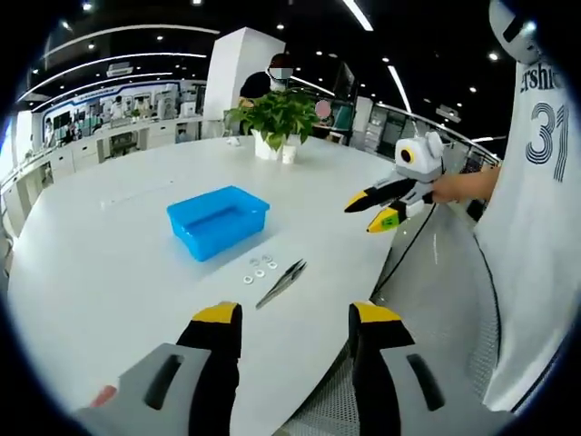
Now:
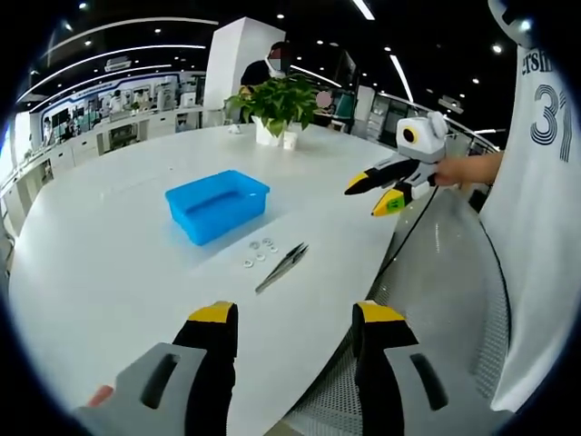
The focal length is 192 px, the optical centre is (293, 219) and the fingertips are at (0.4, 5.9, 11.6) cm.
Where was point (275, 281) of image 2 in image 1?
[275, 297]
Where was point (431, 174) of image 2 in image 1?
[427, 193]
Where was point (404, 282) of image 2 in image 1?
[401, 299]
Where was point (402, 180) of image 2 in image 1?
[398, 198]
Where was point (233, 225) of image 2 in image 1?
[234, 241]
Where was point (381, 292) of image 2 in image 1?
[379, 302]
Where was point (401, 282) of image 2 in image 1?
[398, 298]
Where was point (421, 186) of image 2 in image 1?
[416, 205]
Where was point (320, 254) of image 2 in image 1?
[317, 271]
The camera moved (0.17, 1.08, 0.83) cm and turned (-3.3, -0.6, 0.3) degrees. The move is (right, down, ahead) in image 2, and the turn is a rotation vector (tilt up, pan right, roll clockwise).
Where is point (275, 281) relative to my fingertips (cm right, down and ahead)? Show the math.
Match in image 1: (275, 297)
Lens distortion: small
With the camera's turn undone = (275, 297) rotated by (3.3, 0.6, -0.3) degrees = (278, 284)
Shift in x = 278 - 275 = 3 px, too small to triangulate
Depth ~ 24.7 cm
Right of the camera ~ -2.4 cm
Down from the camera ~ 8.3 cm
Offset = (right, down, depth) - fingertips = (-2.4, 8.3, 24.7) - (0.4, 5.9, 11.6) = (-2.8, 2.4, 13.1) cm
Between the fingers? no
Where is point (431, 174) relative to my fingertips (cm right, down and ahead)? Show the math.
Match in image 1: (427, 193)
Lens distortion: too large to triangulate
Depth ~ 22.8 cm
Right of the camera ~ 20.9 cm
Down from the camera ~ -6.7 cm
Offset = (right, down, depth) - fingertips = (20.9, -6.7, 22.8) - (0.4, 5.9, 11.6) = (20.5, -12.6, 11.2) cm
Between the fingers? no
